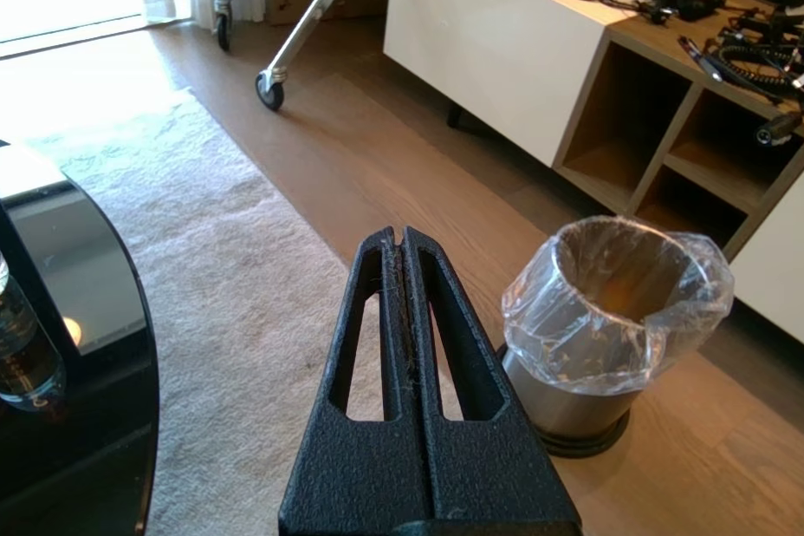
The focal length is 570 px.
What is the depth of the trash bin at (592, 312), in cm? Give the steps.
Real size ≈ 21.3 cm
Endpoints: (532, 258), (660, 373)
Size in the image = √((660 − 532)² + (373 − 258)²) = 172 px
Distance = focal length × real size ÷ size in the image = 570 × 21.3 ÷ 172 = 70.6 cm
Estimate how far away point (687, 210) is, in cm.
107.1
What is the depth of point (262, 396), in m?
0.913
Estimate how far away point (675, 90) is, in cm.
117.5
